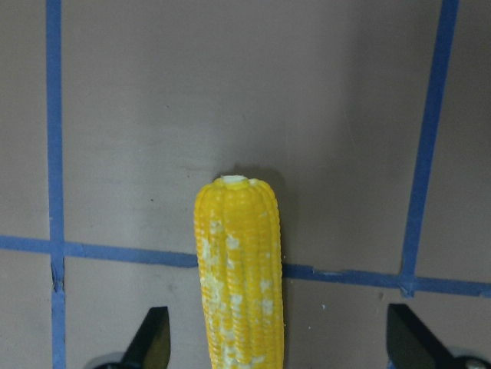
Is the closest approach of the TCP's axis to the corn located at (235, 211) within 3 centimeters? True or false?
false
